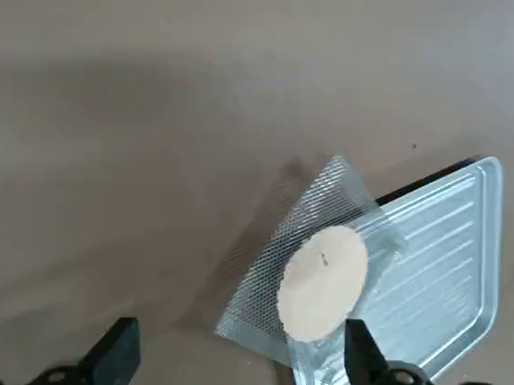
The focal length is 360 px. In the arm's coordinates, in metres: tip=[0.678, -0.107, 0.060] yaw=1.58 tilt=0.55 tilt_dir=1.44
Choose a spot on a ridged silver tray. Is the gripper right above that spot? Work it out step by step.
Ridged silver tray: at (430, 308)
Where the gripper would land: (196, 279)
Offset right in the picture ≈ 0.227 m
Offset up in the picture ≈ -0.079 m
Picture right, in the arm's axes = (cos(yaw), sin(yaw)) = (cos(1.58), sin(1.58)) = (-0.009, 1.000)
Picture up, in the arm's axes = (-sin(yaw), cos(yaw)) = (-1.000, -0.009)
Move = offset right · picture right + offset up · picture up = 0.227 · (-0.009, 1.000) + (-0.079) · (-1.000, -0.009) = (0.077, 0.228) m
Goal = tip + move = (0.678, -0.107) + (0.077, 0.228) = (0.755, 0.121) m
Distance to move = √(0.077² + 0.228²) = 0.241 m
Lined up (within 0.02 m)? 0.241 ≥ 0.02, so no
